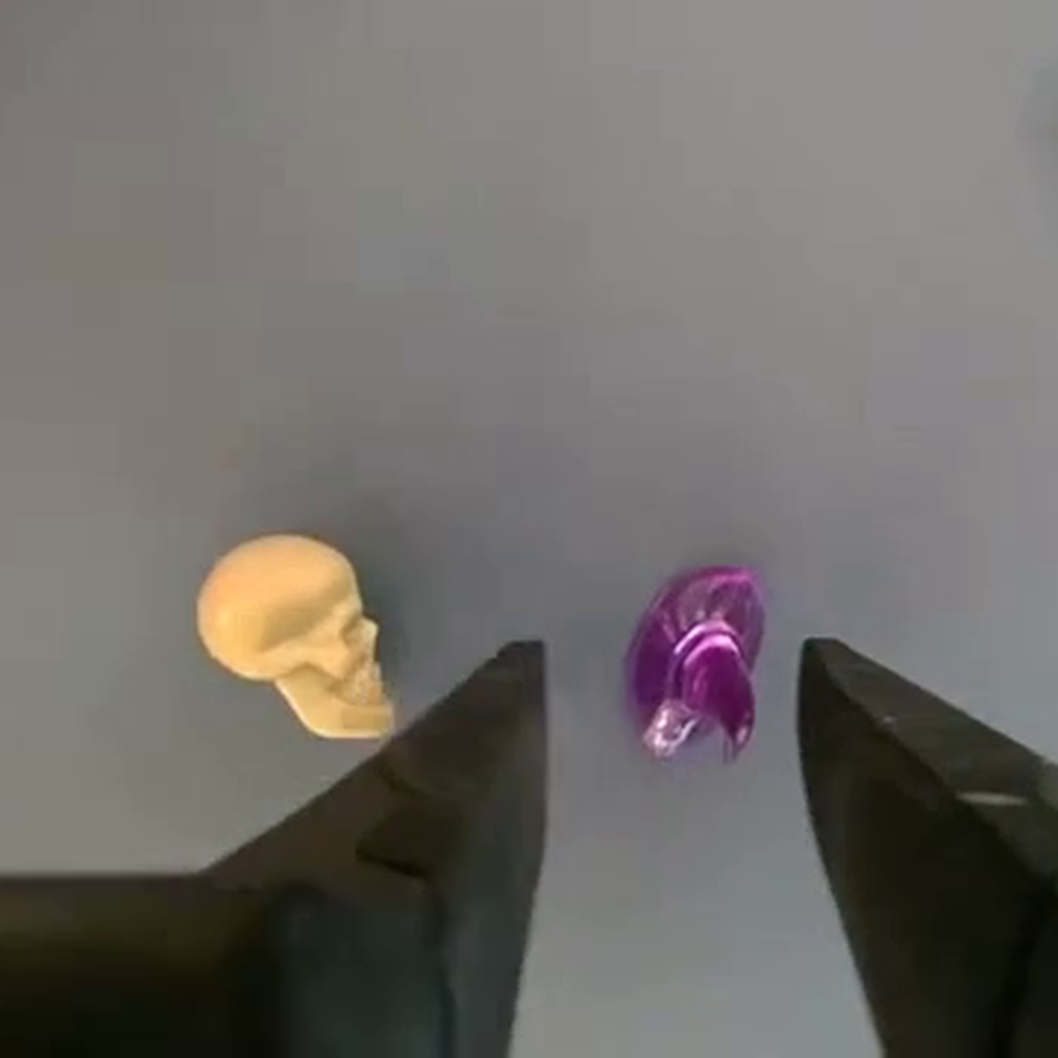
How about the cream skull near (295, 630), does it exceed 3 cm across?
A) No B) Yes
A
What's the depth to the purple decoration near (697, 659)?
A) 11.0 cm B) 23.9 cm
A
